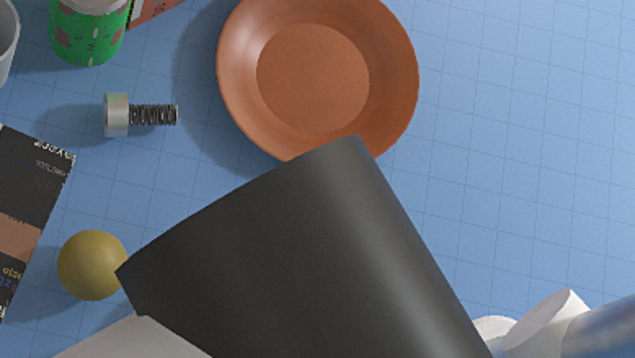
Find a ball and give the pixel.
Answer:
(90, 265)

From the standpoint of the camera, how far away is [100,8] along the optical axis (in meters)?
0.768

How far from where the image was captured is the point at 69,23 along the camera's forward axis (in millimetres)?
793

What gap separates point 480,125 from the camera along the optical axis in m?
0.967

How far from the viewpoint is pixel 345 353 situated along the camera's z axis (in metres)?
0.344
